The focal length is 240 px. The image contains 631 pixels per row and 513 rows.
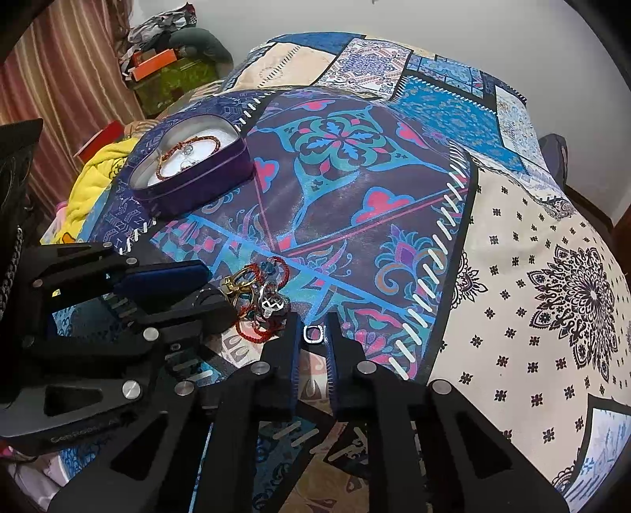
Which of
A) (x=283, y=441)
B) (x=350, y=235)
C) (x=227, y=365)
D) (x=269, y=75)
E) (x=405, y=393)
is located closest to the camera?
(x=405, y=393)

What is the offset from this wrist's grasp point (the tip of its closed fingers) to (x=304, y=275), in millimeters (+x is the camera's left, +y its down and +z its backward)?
(3, -28, -11)

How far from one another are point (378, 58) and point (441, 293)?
59.6 centimetres

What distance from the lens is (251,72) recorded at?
0.417m

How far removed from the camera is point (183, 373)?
0.349 feet

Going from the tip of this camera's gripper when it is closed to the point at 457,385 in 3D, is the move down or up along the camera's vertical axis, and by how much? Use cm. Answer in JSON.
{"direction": "down", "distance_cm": 2.5}

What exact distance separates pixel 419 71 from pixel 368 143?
0.455m

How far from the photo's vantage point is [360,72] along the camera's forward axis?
40.9 cm

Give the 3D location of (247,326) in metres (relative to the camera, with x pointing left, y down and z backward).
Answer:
(0.031, 0.034, -0.122)

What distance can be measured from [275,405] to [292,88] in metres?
0.298

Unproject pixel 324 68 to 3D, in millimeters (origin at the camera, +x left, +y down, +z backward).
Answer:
(-39, -447, -434)

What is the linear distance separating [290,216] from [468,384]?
144mm

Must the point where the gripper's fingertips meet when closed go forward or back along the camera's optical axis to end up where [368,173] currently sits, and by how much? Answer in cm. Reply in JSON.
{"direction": "forward", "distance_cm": 2.3}

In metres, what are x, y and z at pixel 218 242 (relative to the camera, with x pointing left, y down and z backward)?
(0.058, -0.012, -0.151)

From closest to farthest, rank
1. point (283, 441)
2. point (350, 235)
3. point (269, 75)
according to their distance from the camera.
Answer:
point (283, 441) < point (350, 235) < point (269, 75)

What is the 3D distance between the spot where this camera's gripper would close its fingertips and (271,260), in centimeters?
4.6

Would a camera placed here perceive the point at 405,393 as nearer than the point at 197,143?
Yes

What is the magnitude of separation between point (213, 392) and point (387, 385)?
0.185 ft

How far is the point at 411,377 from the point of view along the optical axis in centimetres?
10.3

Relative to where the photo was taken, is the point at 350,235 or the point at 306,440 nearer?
the point at 306,440

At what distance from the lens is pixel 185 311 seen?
0.336 ft

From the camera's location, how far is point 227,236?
0.503ft

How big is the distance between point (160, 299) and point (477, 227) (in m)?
0.210

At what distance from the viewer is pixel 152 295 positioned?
11.9cm

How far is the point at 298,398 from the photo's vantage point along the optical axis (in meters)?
0.097

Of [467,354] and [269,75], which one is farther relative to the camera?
[269,75]

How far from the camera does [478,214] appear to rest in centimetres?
13.5
